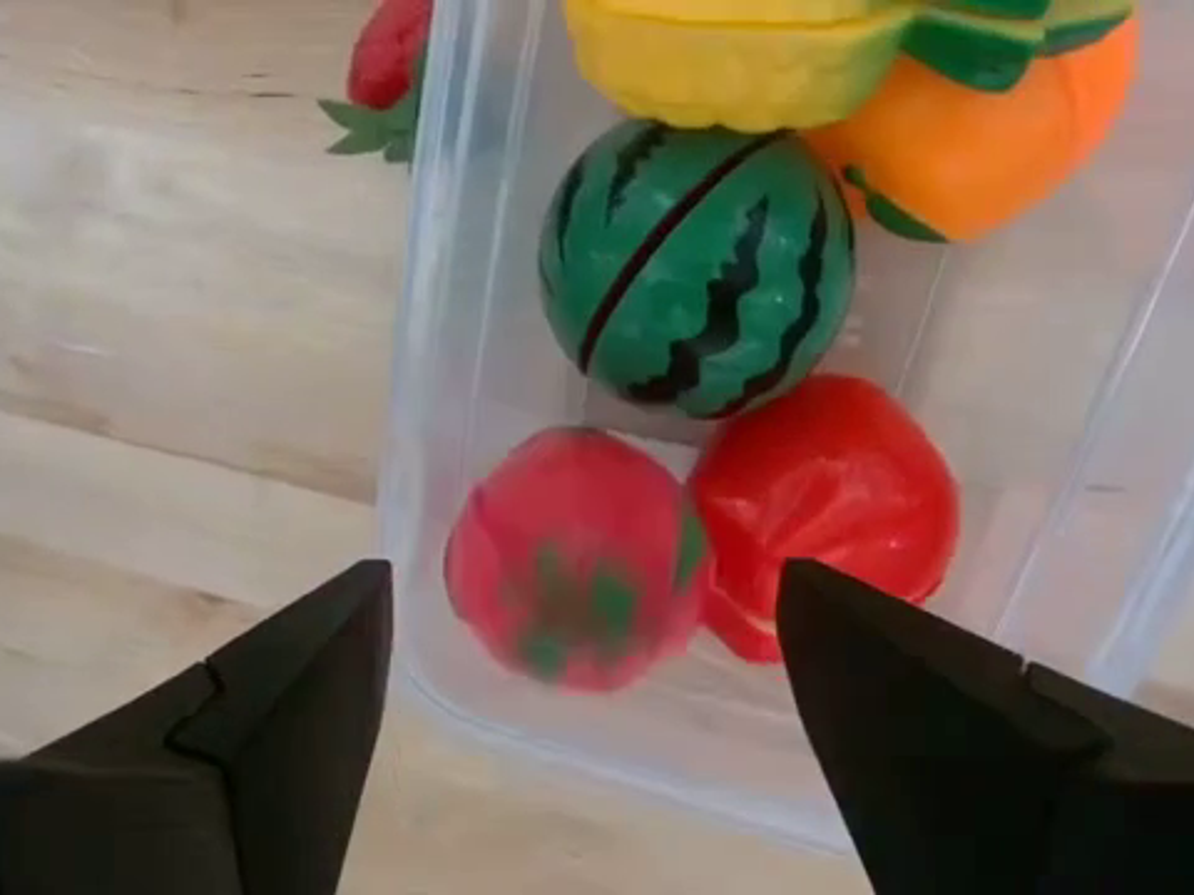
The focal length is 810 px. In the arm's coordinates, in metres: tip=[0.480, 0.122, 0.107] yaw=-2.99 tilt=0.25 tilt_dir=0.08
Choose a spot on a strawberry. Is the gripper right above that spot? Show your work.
Strawberry: at (384, 60)
Where the gripper would land: (608, 560)
Offset right in the image: about -0.060 m
Offset up in the image: about 0.076 m
Image right, in the arm's axes = (cos(yaw), sin(yaw)) = (cos(-2.99), sin(-2.99)) = (-0.989, -0.151)
Image up, in the arm's axes = (-sin(yaw), cos(yaw)) = (0.151, -0.989)
Move = offset right * image right + offset up * image up = -0.060 * (-0.989, -0.151) + 0.076 * (0.151, -0.989) = (0.071, -0.066) m
Goal = tip + move = (0.480, 0.122) + (0.071, -0.066) = (0.551, 0.056) m
Distance to move = sqrt(0.071^2 + (-0.066)^2) = 0.097 m
Lined up (within 0.02 m)? 0.097 >= 0.02, so no
